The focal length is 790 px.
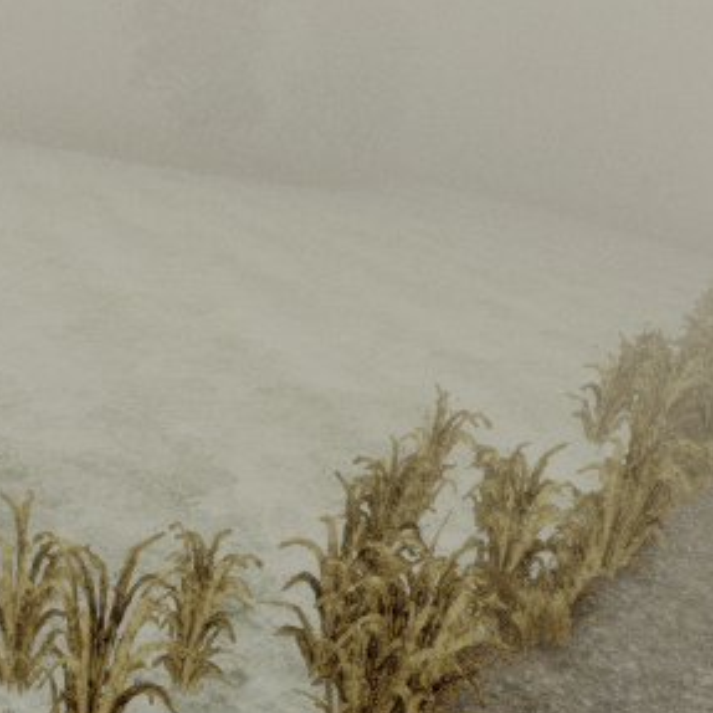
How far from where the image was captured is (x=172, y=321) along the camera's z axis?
568 inches

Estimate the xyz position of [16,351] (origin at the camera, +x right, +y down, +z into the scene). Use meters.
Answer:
(-5.05, -0.09, 11.09)

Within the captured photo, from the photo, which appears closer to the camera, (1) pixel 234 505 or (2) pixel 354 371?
(1) pixel 234 505

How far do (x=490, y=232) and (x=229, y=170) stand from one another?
12.6 m

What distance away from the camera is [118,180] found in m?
29.3

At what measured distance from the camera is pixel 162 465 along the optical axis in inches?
352

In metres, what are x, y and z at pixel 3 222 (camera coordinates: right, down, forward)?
(-8.89, -3.40, 18.90)

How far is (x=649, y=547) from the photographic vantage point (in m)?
8.47

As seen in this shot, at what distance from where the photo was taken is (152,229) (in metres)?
22.3

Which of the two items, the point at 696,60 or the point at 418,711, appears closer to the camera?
the point at 418,711

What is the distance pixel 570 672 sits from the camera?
19.6 ft

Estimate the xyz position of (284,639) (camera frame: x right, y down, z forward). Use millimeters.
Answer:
(-636, 2386, 6602)

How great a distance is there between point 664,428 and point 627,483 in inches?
224

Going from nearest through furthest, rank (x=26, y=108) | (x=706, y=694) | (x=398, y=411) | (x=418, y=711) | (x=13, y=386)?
(x=418, y=711) < (x=706, y=694) < (x=13, y=386) < (x=398, y=411) < (x=26, y=108)

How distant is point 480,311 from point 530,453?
31.1ft

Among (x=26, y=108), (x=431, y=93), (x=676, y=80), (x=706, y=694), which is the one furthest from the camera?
(x=431, y=93)

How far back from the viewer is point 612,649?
640cm

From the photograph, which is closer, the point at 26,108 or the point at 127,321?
the point at 127,321

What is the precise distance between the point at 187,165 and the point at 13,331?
26948 mm
